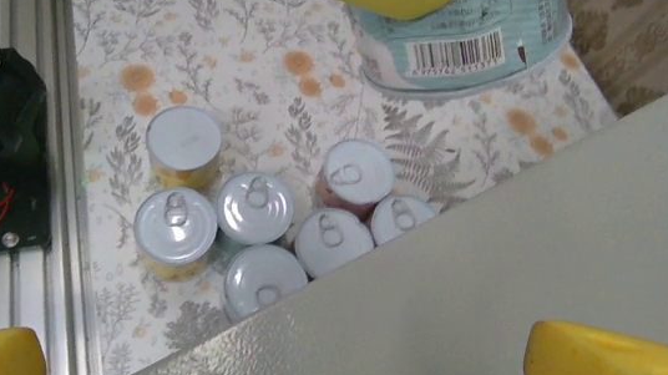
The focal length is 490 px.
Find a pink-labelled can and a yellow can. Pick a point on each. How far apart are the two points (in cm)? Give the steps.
Pink-labelled can: at (357, 173), depth ≈ 49.6 cm
Yellow can: at (182, 137), depth ≈ 48.4 cm
Difference across the image ≈ 17.9 cm
Depth difference = 49.6 - 48.4 = 1.2 cm
Total distance = √(difference across the image² + depth difference²) = √(17.9² + 1.2²) = 17.9 cm
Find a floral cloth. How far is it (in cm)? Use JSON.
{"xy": [259, 55], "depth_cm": 62.8}
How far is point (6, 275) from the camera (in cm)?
45.4
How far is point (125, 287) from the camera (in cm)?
46.7
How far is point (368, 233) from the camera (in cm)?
46.5
